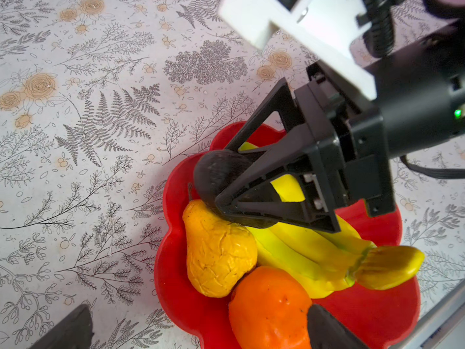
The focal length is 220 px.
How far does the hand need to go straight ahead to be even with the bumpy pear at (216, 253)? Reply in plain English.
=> To be level with the bumpy pear at (216, 253), the gripper must still advance 8 cm.
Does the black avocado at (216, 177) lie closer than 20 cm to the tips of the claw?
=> Yes
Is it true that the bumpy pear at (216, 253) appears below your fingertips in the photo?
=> No.
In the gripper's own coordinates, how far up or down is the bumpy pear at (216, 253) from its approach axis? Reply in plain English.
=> The up/down offset of the bumpy pear at (216, 253) from the tool axis, in the tool frame, is 4 cm down.
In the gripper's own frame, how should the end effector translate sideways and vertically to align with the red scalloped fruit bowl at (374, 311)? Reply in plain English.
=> In the gripper's own frame, pointing the fingers straight at the red scalloped fruit bowl at (374, 311) calls for a shift of 16 cm right and 10 cm down.
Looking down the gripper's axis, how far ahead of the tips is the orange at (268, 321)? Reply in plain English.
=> In the pointing direction, the distance still to close between the jaws and the orange at (268, 321) is 4 cm.
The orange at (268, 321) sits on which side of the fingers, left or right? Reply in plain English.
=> The orange at (268, 321) is positioned to the gripper's right.
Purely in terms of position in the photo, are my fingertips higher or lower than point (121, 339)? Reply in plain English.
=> In the photo, the fingertips appear higher than point (121, 339).
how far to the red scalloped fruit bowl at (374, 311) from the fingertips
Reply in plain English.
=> Straight-line range from the fingertips to the red scalloped fruit bowl at (374, 311): 20 cm.
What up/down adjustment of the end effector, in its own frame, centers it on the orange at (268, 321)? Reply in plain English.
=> In the gripper frame, the orange at (268, 321)'s up/down displacement from the approach line is 7 cm down.
